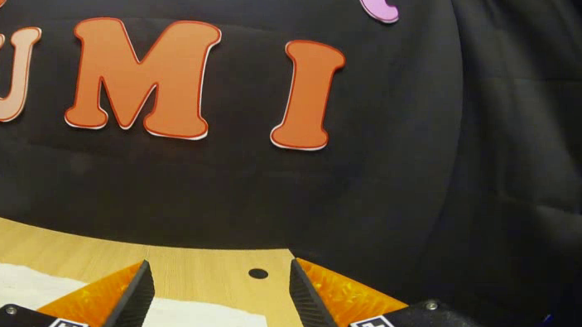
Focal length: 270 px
### please estimate depth for the point at <155, 228>
62.1 centimetres

### At which pixel can you see the table, and how far away, in centimeters?
<199, 273>, 57.9 centimetres

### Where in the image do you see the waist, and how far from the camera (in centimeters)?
not visible

